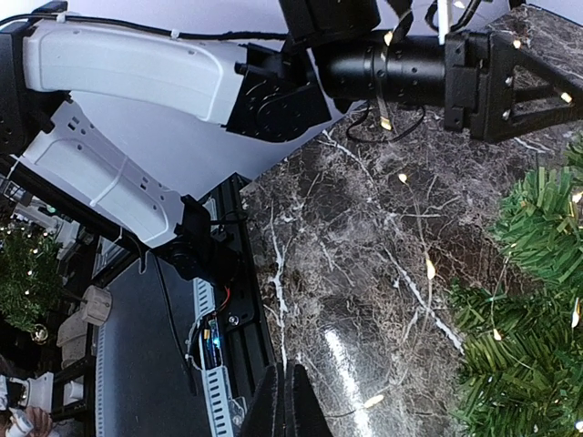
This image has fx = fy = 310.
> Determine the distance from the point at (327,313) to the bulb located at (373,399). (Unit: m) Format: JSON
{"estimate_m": 0.117}
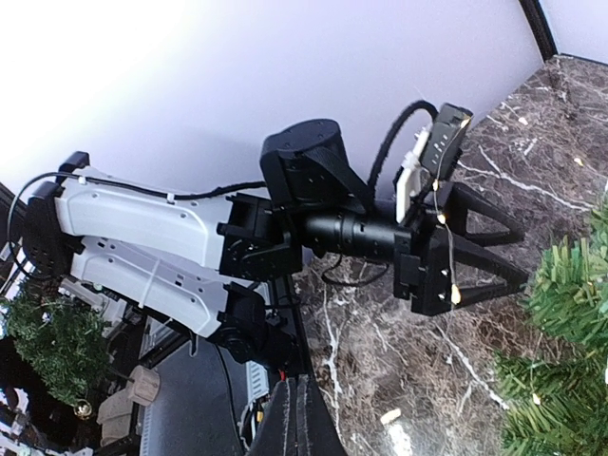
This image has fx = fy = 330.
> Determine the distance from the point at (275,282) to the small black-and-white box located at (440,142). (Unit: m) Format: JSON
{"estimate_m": 0.469}
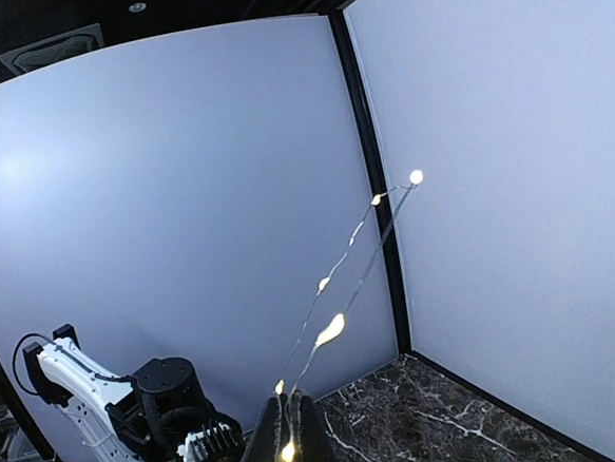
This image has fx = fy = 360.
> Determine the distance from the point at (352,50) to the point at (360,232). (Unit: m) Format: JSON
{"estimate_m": 0.461}
